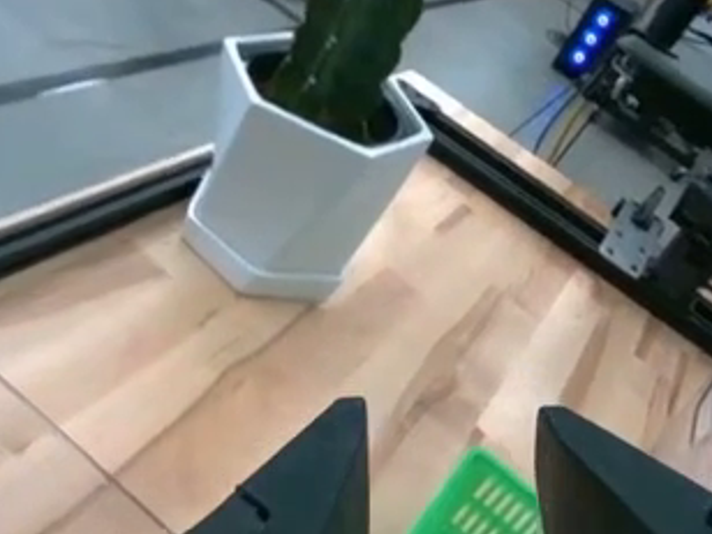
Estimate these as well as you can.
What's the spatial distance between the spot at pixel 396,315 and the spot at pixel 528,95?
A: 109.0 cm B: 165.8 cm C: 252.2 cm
C: 252.2 cm
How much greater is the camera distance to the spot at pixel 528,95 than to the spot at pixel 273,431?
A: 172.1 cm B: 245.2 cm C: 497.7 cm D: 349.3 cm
B: 245.2 cm
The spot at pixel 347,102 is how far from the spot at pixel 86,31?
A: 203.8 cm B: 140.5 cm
A: 203.8 cm
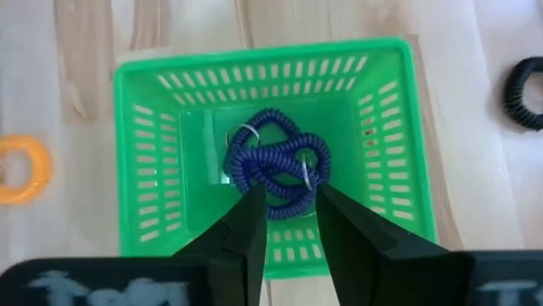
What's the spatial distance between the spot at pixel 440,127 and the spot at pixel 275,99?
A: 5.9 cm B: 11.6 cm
B: 11.6 cm
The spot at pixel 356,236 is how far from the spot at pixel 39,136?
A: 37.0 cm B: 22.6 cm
B: 22.6 cm
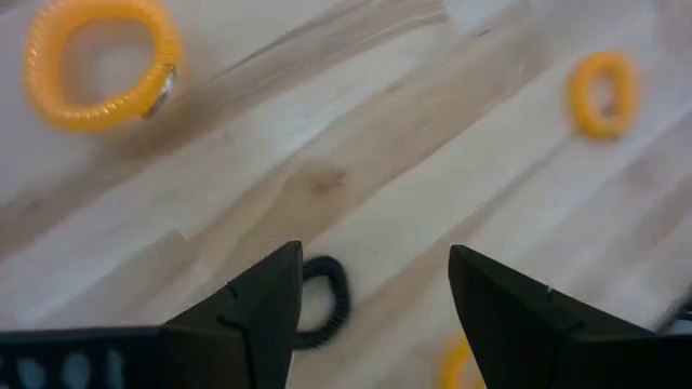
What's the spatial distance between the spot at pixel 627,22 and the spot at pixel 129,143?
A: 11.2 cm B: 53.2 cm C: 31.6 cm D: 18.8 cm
C: 31.6 cm
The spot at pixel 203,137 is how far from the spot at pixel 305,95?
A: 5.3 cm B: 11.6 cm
A: 5.3 cm
